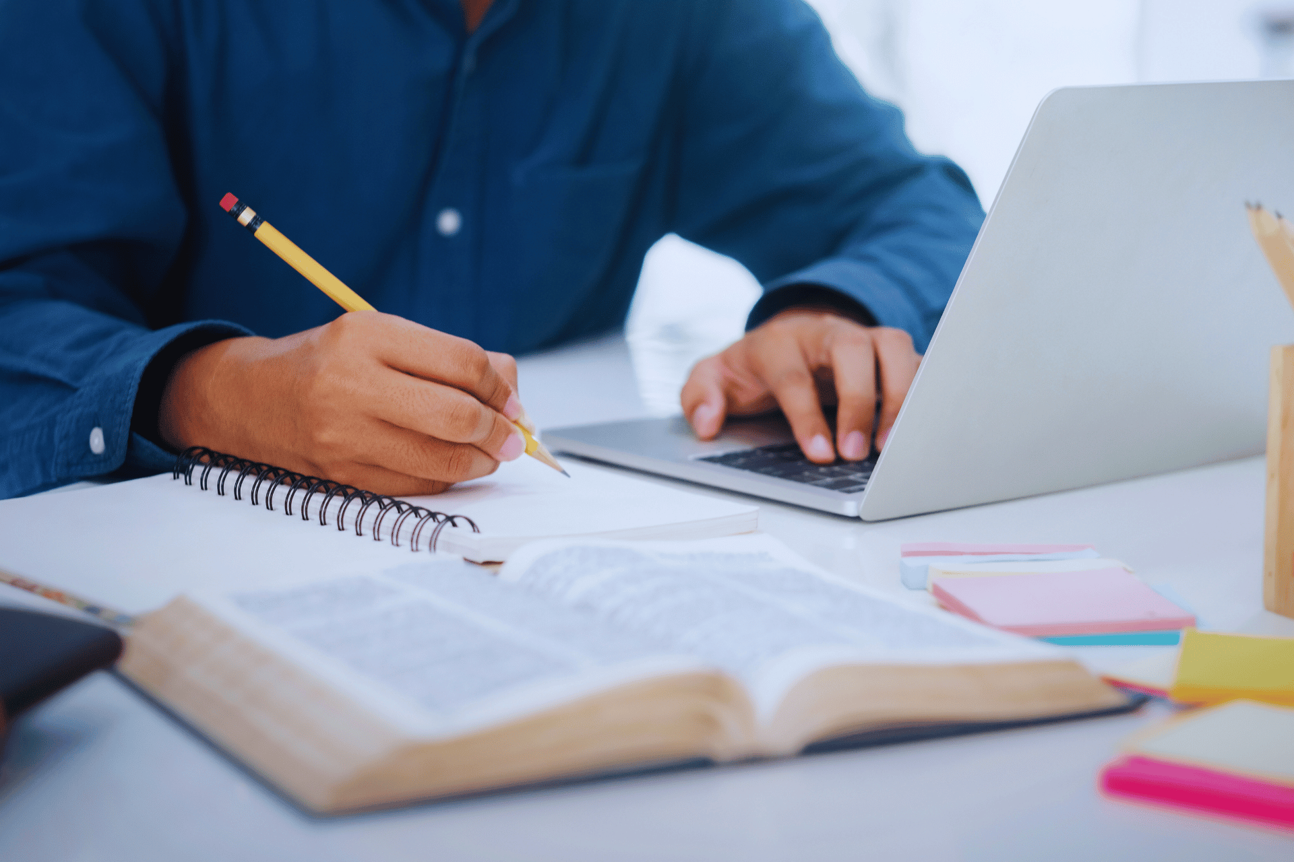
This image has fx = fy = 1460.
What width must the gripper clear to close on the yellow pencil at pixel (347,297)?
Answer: 7 millimetres
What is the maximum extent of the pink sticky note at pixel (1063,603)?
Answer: 78 millimetres
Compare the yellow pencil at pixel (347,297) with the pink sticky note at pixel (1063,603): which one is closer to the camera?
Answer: The pink sticky note
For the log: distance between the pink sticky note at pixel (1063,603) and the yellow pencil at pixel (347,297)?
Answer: 317 millimetres
